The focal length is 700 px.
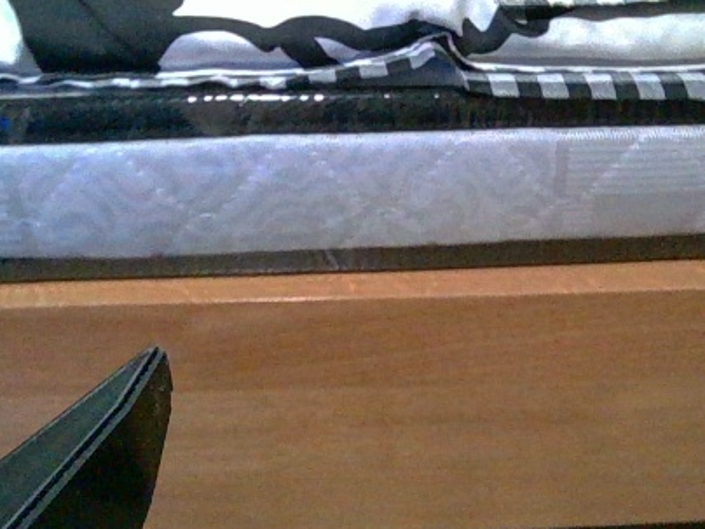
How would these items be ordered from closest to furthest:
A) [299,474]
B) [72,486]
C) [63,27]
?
[72,486], [63,27], [299,474]

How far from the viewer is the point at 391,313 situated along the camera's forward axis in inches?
12.25

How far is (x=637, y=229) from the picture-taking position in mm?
323

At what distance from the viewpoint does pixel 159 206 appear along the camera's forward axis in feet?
1.005

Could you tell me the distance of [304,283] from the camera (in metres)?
0.316

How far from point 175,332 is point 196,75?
4.36 inches

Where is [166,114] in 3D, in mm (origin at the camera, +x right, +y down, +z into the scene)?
(-77, -63, 289)

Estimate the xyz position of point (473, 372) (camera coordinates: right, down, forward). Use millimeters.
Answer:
(58, 51, 332)

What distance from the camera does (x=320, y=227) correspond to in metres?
0.319

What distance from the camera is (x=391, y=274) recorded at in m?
0.322

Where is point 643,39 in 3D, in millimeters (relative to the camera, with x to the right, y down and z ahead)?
(126, -97, 287)

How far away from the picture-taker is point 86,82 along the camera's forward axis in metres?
0.287

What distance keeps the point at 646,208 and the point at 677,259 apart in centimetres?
3.5

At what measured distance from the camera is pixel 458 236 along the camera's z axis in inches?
12.78

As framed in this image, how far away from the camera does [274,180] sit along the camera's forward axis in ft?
0.992

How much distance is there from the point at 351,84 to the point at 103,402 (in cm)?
22.8

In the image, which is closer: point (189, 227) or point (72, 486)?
point (72, 486)

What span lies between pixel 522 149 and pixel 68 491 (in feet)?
0.848

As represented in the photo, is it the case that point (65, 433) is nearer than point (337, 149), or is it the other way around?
point (65, 433)

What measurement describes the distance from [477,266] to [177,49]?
166 millimetres

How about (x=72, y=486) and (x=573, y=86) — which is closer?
(x=72, y=486)

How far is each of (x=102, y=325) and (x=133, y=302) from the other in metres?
0.018

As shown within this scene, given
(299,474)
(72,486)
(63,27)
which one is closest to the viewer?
(72,486)
